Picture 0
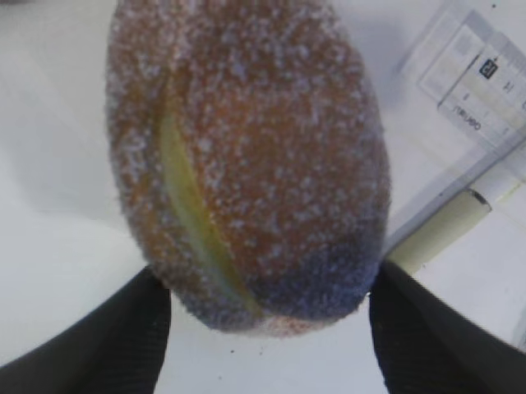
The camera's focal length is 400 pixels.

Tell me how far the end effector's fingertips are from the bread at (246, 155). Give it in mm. 55 millimetres.
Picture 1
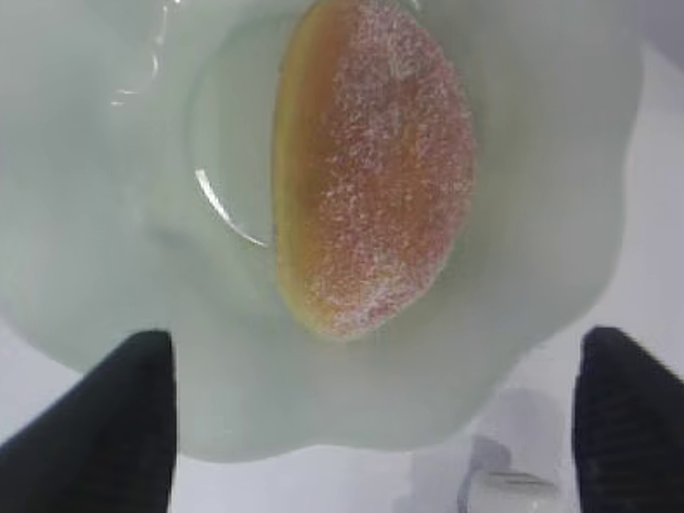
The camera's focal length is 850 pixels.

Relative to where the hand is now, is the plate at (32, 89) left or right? Left.
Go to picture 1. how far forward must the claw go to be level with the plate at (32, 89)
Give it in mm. 171 millimetres.
